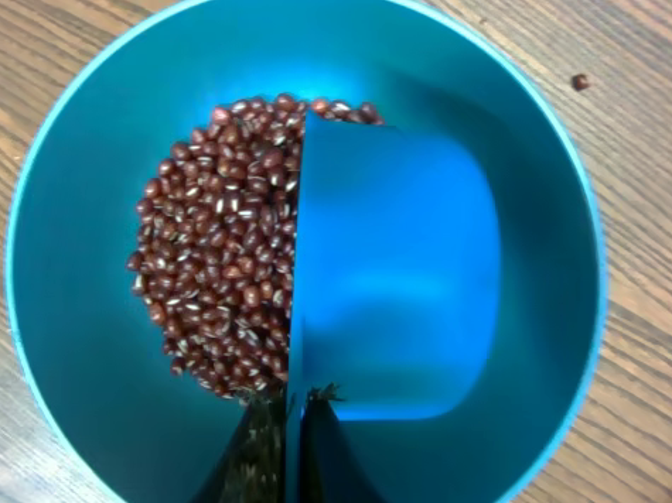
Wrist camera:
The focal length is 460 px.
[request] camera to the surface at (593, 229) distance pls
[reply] About 4.8 in from the camera.
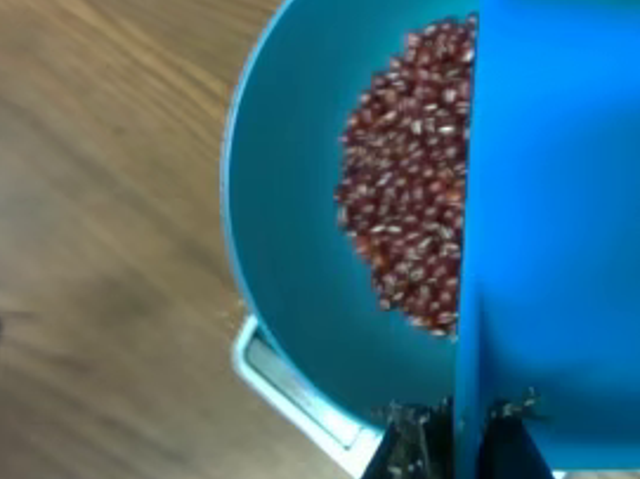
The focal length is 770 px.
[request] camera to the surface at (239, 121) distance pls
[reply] About 10.5 in from the camera.
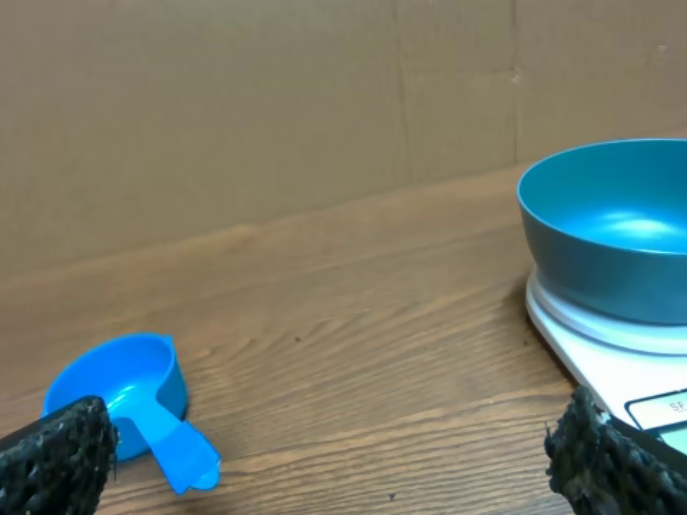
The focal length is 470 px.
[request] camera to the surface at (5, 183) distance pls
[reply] About 21.6 in from the camera.
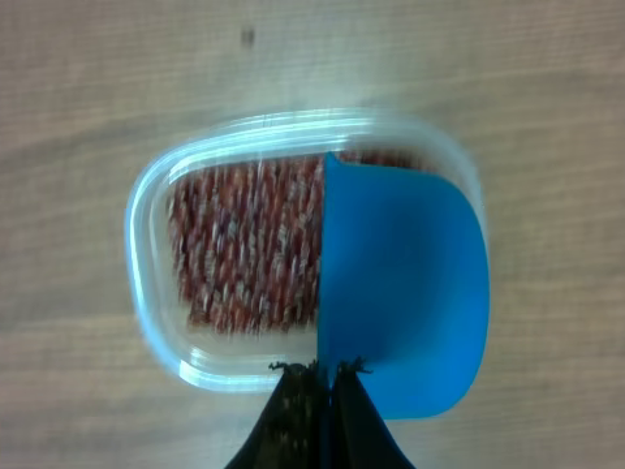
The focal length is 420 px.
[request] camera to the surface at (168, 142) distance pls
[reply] About 10.0 in from the camera.
